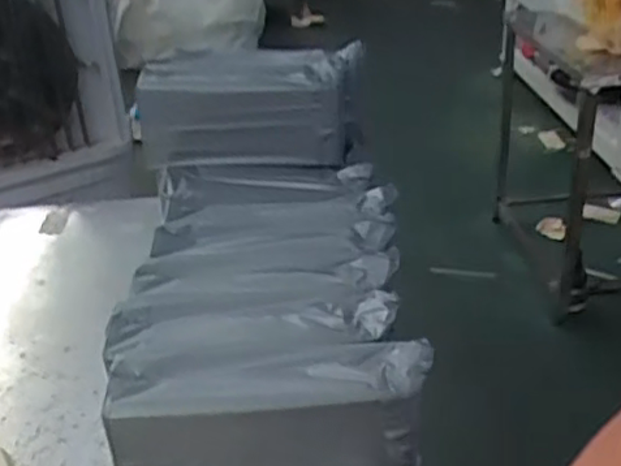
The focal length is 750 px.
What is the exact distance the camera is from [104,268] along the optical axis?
1.167 meters

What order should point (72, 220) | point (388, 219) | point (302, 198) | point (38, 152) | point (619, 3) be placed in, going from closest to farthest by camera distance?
point (388, 219) → point (302, 198) → point (72, 220) → point (38, 152) → point (619, 3)

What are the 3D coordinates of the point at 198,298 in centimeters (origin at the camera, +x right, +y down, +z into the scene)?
(-12.9, 7.6, 87.4)

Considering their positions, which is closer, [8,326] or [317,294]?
[317,294]

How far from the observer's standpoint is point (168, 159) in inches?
46.77

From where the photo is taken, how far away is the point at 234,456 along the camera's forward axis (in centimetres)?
74.6

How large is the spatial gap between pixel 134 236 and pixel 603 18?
6.517 feet

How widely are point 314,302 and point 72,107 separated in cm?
176.1

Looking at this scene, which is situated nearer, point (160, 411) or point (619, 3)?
point (160, 411)

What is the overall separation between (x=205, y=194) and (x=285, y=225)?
0.158 m

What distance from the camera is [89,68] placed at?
2.381m

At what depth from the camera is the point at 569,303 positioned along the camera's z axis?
239.0 cm

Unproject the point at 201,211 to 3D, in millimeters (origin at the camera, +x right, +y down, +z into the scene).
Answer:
(-153, -30, 1063)

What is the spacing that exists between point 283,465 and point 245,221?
38.2 centimetres

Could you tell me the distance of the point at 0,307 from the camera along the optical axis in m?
1.133

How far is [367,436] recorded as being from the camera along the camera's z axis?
73.8 centimetres

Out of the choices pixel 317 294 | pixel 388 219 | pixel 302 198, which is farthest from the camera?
pixel 302 198

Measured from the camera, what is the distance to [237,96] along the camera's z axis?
1165mm

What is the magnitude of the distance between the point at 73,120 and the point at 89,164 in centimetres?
14.5

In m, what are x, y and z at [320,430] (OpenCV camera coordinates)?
(0.010, 0.193, 0.734)

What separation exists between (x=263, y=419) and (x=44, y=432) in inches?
12.69

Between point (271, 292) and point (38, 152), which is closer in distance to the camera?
point (271, 292)

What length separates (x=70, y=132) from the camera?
2388mm
